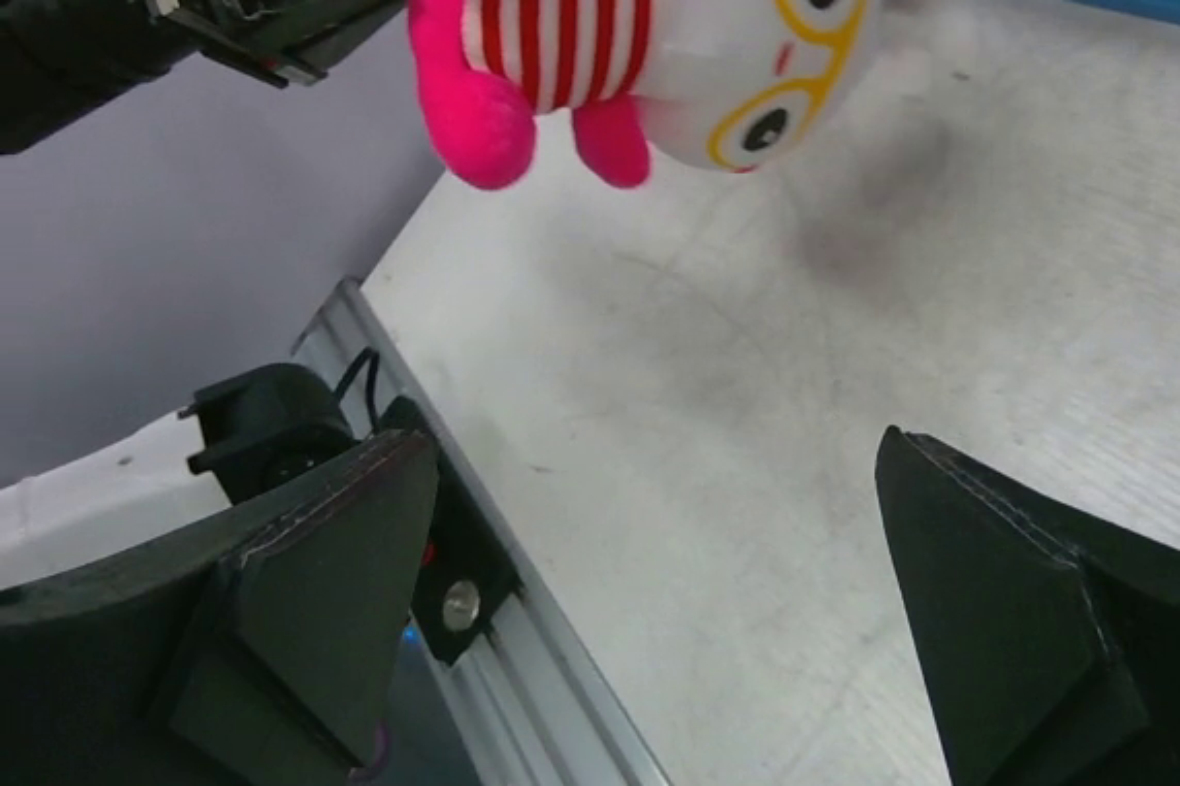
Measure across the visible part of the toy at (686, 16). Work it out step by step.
Physical size ≈ 17.2 cm
Opposite edges: (409, 16), (877, 16)
Size in pixels = 877 - 409 = 468 px
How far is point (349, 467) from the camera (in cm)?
11.7
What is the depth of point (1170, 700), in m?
0.06
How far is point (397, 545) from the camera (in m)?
0.13
